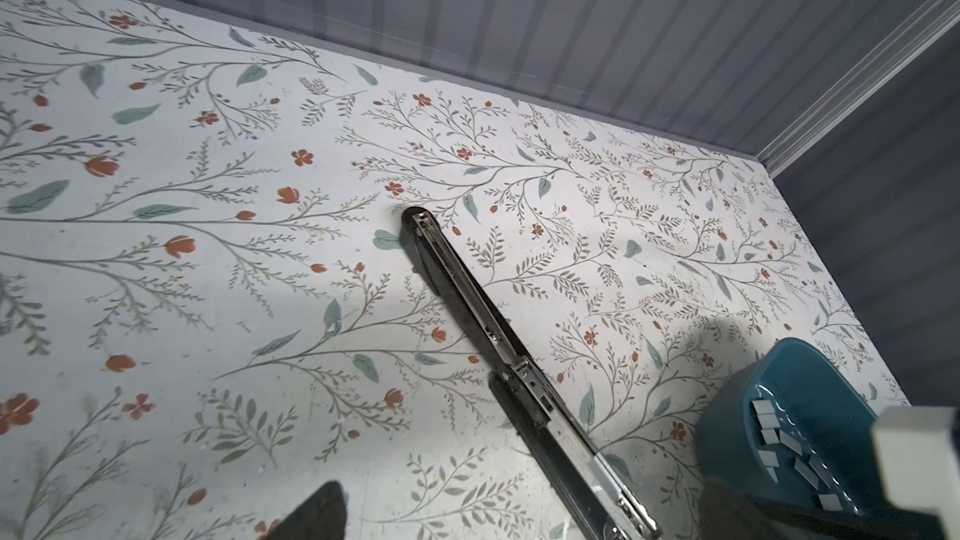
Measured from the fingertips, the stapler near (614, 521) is 7.7 in away.
